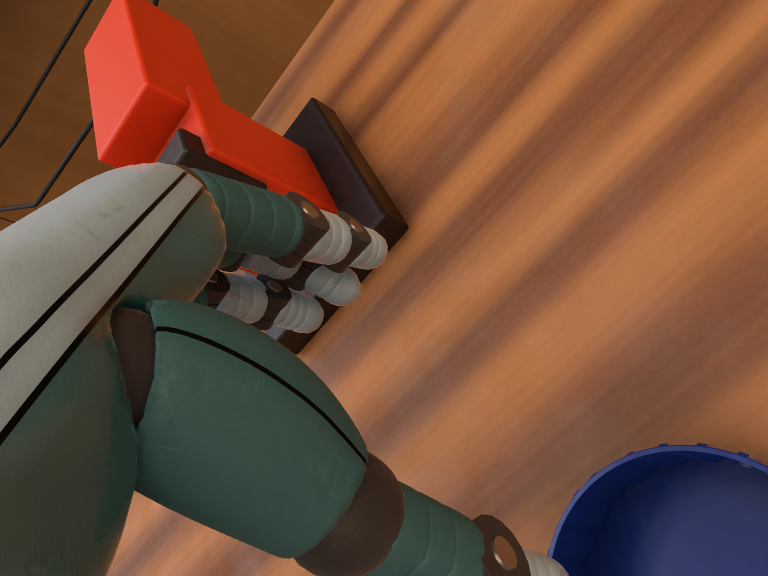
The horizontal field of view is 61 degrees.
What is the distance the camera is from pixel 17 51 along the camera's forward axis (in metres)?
1.06

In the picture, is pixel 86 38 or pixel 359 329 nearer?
pixel 359 329

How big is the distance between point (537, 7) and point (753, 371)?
0.605 feet

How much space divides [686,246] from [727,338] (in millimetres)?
33

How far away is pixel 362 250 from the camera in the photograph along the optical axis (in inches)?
6.78

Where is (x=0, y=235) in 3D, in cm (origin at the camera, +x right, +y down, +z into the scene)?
(-5.0, -0.7, 8.5)

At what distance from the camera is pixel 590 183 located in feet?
0.79

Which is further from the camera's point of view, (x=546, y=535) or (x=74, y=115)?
(x=74, y=115)

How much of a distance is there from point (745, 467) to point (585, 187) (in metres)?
0.11

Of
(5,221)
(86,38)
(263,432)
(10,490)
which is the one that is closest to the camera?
(10,490)

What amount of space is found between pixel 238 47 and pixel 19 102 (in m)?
0.39

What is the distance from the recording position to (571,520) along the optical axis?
185mm

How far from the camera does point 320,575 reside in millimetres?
92

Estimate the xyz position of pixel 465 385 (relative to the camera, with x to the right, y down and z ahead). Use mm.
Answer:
(32, 38, 254)

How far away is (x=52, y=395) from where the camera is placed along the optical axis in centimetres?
6.3

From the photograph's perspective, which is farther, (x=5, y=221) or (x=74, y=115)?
(x=5, y=221)

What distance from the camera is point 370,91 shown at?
0.36 meters

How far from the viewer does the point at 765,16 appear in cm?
21.2

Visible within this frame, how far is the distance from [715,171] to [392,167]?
6.20 inches

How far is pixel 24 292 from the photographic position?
69 millimetres

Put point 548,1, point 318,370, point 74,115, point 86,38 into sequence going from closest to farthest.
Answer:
1. point 548,1
2. point 318,370
3. point 86,38
4. point 74,115

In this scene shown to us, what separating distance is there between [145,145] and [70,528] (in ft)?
0.88

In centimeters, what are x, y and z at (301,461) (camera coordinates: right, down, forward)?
(-1.1, 2.2, 8.3)
